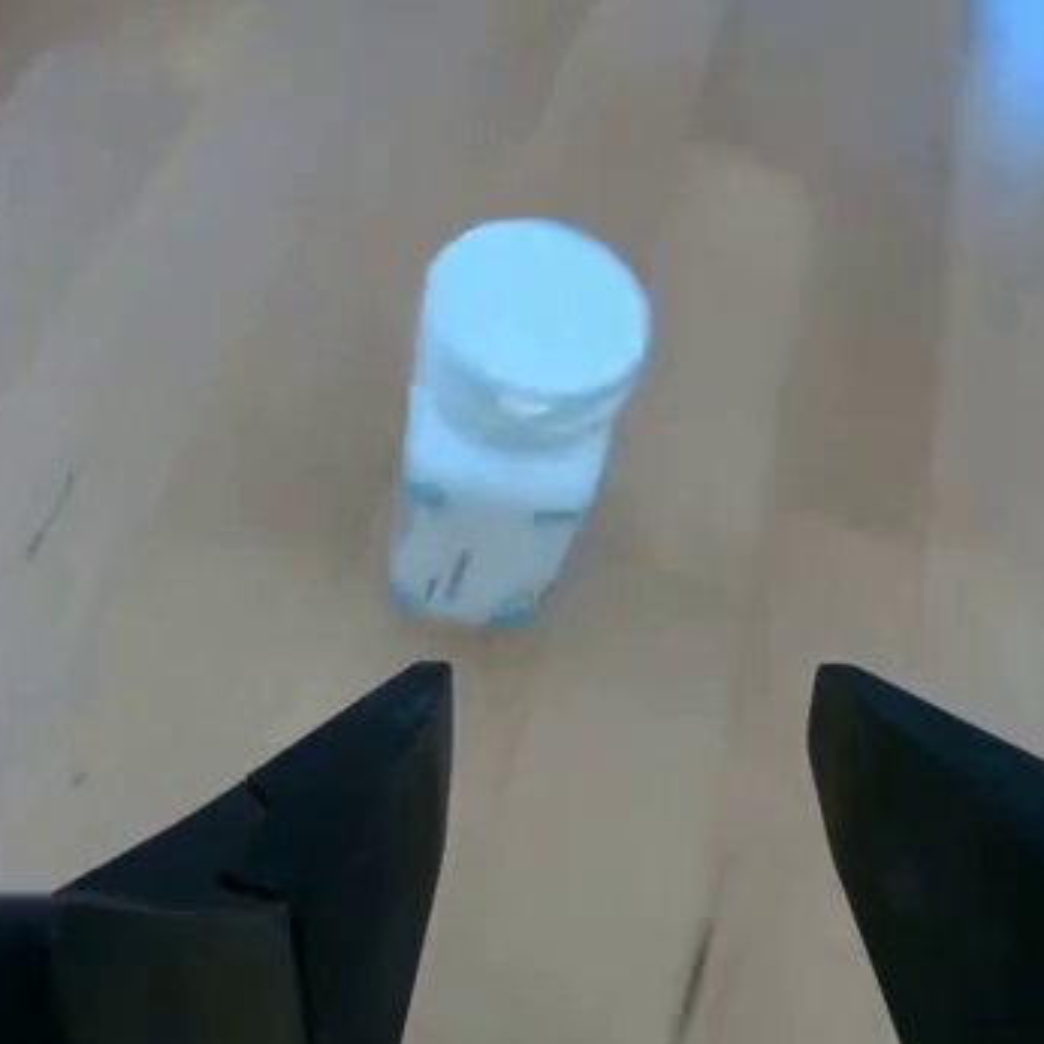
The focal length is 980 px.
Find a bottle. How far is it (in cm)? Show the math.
Position in the image: (511, 420)
Endpoints: (407, 404), (612, 439)
Apparent size = √((612 - 407)² + (439 - 404)²) = 208 px
Actual size ≈ 3.7 cm
Depth = focal length × actual size / apparent size = 980 × 3.7 / 208 = 17.4 cm
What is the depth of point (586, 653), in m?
0.230
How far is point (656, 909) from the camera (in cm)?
20.5
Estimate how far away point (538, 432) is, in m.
0.164
